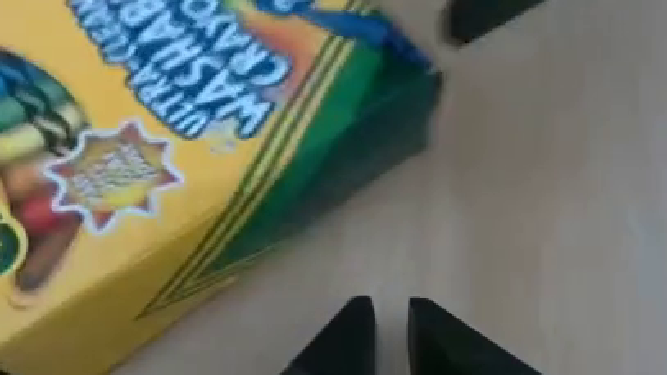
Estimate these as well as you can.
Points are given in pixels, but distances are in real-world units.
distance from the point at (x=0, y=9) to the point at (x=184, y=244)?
6.0 cm
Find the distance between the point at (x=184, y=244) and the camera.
9.2 cm
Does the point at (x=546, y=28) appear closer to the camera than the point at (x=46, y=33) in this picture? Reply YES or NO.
NO
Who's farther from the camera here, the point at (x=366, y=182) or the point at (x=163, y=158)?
the point at (x=366, y=182)
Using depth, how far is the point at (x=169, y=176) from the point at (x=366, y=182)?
4.9 cm
